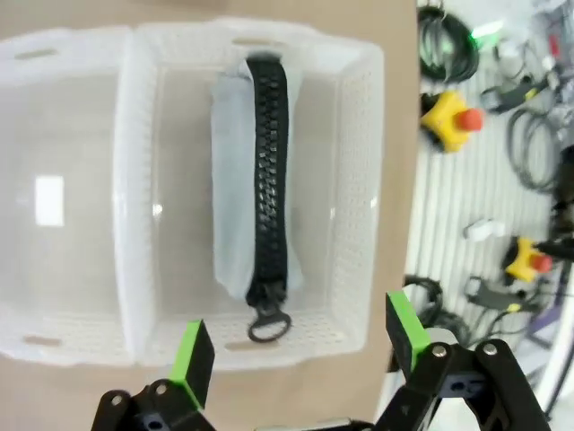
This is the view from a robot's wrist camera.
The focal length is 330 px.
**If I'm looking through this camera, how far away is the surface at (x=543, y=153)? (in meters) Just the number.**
0.599

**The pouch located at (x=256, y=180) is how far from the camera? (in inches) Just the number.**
9.1

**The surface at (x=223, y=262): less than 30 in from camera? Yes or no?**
Yes.

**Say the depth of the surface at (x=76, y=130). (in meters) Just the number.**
0.269

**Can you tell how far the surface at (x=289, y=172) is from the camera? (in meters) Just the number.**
0.330

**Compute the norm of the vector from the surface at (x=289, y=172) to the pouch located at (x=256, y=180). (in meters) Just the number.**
0.105

